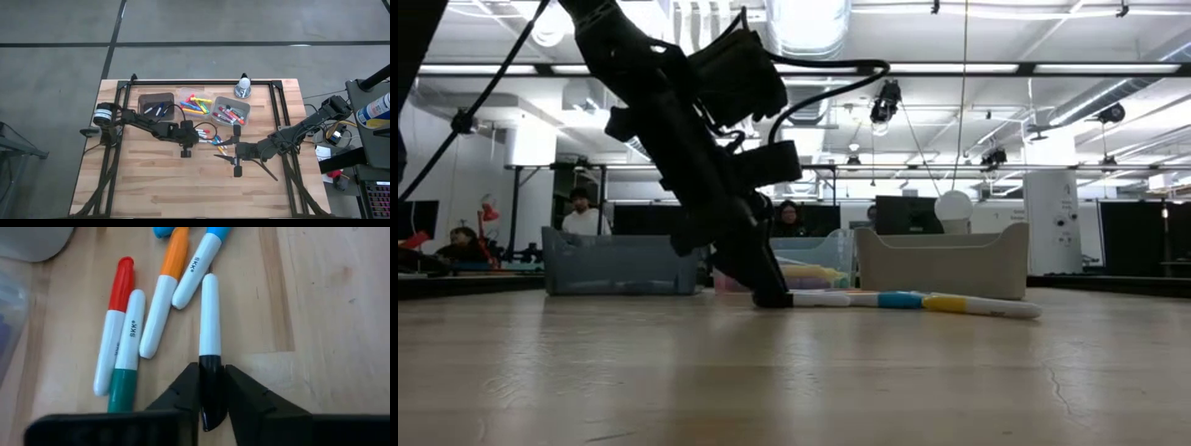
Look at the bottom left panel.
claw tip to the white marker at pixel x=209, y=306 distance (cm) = 4
